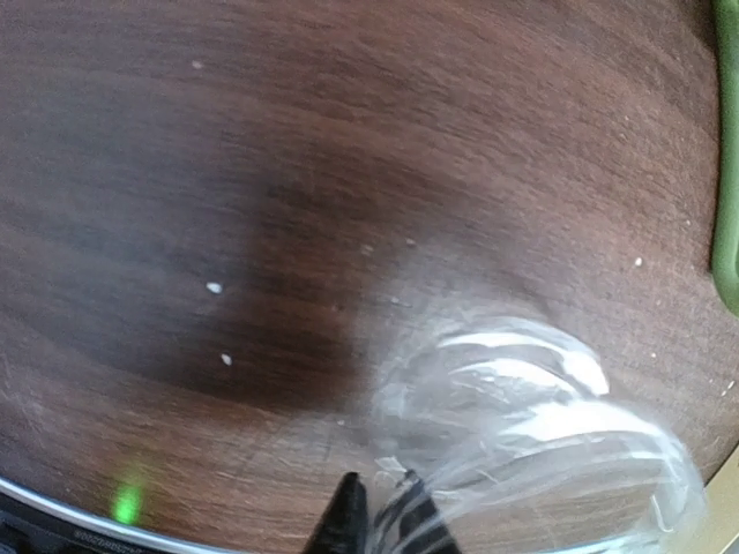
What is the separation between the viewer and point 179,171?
0.290ft

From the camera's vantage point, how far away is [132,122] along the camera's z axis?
0.268 feet

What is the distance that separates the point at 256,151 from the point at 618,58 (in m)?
0.116

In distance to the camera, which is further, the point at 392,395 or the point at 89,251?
the point at 392,395

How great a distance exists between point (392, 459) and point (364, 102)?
4.56 inches

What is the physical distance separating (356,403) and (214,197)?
74mm

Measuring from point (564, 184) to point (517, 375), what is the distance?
66 millimetres

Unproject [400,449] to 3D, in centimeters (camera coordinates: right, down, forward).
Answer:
(0.7, 5.7, 12.9)

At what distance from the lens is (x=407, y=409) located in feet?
0.405

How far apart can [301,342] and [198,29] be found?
91 mm

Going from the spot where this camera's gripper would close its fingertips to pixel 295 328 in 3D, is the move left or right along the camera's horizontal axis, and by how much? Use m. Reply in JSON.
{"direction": "left", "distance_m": 0.025}

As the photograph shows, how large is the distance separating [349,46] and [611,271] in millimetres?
110

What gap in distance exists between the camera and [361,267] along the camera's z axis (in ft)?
0.345

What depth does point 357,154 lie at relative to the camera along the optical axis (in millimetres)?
95

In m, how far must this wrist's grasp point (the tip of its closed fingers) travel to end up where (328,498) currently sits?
0.052

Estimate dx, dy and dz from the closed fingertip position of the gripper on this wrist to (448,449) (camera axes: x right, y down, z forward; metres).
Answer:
(0.024, 0.006, 0.040)

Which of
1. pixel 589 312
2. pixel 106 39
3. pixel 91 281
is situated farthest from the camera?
pixel 589 312

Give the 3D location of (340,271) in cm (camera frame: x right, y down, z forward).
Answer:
(-1.1, -0.5, 10.5)

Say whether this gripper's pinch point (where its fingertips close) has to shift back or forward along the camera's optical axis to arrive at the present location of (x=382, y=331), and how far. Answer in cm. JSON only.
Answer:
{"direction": "forward", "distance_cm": 2.0}

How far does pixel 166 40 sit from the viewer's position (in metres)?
0.076

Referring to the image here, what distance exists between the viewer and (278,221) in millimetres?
97

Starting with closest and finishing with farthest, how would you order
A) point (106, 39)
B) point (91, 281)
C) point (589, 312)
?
point (106, 39), point (91, 281), point (589, 312)

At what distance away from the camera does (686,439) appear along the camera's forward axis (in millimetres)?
171

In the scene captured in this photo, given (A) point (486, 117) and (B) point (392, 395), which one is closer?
(A) point (486, 117)

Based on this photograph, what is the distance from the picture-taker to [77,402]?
0.104 m

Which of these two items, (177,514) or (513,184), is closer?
(513,184)

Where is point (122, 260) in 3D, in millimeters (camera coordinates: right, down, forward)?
(-72, -8, 93)
